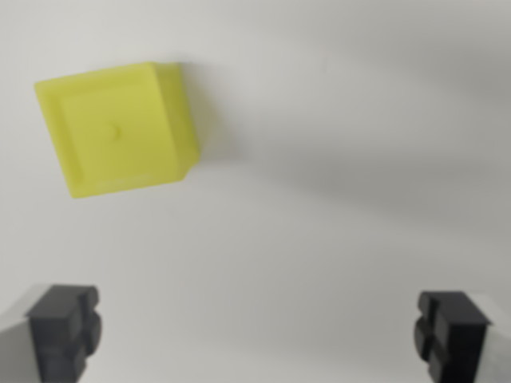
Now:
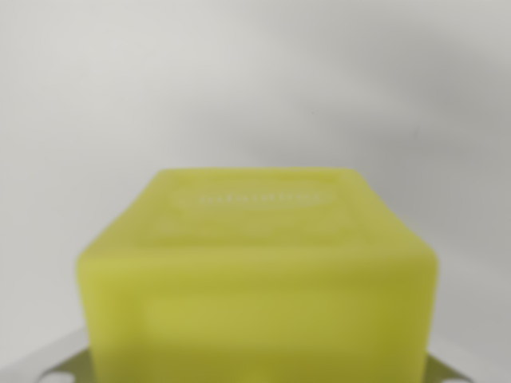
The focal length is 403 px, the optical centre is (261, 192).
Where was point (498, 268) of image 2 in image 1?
[464, 223]
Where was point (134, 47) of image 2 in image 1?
out of view
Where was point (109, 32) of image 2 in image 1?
out of view
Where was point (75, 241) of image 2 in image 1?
out of view
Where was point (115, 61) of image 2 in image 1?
out of view
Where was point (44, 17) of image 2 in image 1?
out of view
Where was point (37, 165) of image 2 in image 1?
out of view
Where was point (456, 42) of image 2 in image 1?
out of view
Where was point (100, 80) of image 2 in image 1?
out of view
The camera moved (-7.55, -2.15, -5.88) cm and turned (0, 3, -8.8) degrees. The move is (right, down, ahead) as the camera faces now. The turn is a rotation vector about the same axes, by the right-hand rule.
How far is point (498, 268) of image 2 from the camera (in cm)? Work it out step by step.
Same point in image 1: (464, 223)
Lens distortion: small
Corrected for the turn = (464, 223) rotated by (0, -3, 8.8) degrees = (431, 251)
Shift in x = 431 - 498 = -67 px
Pixels from centre = 431 - 261 = 170 px
Depth = (focal length · move right - pixels from centre · move ahead) / shift = (403 · (-7.55) - 170 · (-5.88)) / (-67) = (-3042.65 - (-999.6)) / (-67) = -2043.05 / (-67) = 30.5 cm
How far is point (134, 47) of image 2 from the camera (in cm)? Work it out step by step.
Same point in image 1: out of view, so can't triangulate
Depth by eye ≈ 27.1 cm
